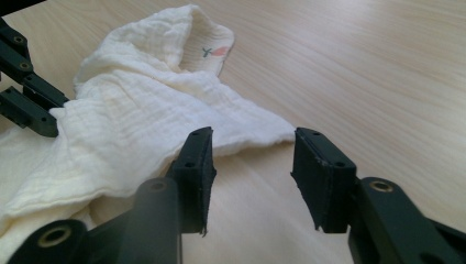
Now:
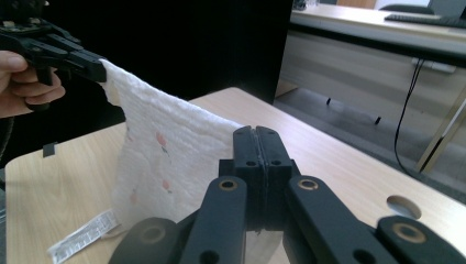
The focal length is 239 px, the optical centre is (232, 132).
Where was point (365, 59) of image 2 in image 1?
out of view
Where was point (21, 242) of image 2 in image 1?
out of view
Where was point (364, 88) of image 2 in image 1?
out of view
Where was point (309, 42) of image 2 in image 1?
out of view
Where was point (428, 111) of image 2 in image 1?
out of view
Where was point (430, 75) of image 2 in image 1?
out of view
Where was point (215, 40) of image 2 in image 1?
out of view
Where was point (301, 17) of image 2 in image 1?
out of view
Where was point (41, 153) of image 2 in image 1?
out of view
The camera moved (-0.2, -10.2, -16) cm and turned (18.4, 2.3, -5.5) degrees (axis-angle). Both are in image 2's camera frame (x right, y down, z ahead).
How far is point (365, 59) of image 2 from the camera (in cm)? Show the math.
Match in image 1: out of view, so can't triangulate
Depth: about 139.3 cm
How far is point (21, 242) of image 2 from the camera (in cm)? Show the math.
Match in image 1: out of view, so can't triangulate
Depth: about 34.2 cm
